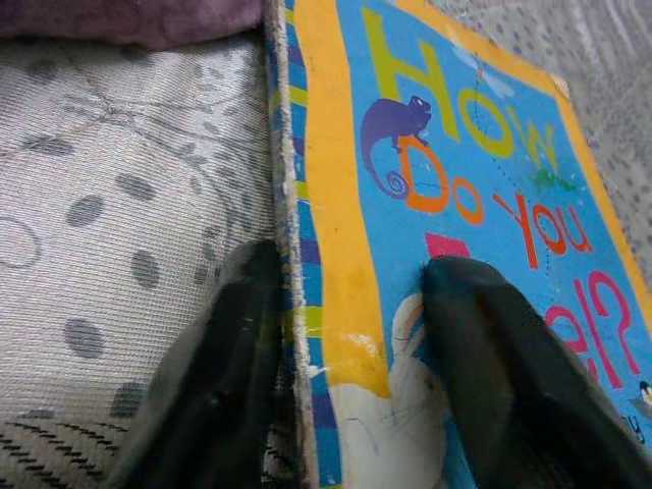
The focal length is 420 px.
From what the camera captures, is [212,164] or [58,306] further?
[212,164]

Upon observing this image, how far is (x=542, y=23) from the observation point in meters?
0.231

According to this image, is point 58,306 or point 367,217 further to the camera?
point 367,217

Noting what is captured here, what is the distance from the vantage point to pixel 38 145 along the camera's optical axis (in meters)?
0.086

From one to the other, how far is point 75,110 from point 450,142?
0.105m

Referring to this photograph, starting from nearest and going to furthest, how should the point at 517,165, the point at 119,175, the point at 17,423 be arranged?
the point at 17,423 → the point at 119,175 → the point at 517,165

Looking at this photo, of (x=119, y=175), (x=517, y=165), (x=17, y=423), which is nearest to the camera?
(x=17, y=423)

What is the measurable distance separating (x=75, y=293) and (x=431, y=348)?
7.7 cm

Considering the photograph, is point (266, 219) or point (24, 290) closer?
point (24, 290)

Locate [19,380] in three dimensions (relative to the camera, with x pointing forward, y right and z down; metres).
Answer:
(0.071, -0.052, 0.023)

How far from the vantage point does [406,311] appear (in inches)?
3.87

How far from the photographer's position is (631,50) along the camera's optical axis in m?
0.284

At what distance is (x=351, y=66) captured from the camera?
0.121 metres

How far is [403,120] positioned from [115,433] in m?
0.106

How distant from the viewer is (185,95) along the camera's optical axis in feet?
0.348

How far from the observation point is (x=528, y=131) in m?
0.170

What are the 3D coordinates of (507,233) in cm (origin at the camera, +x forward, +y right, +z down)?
(13.0, 5.7, -0.3)

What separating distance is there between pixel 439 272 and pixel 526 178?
0.077m

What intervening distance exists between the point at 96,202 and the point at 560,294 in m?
0.135

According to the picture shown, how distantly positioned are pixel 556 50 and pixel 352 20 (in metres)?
0.158

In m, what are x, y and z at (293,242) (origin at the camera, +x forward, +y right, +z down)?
(0.088, -0.007, 0.000)

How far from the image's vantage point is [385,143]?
4.52 inches

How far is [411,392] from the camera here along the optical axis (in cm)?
8.8
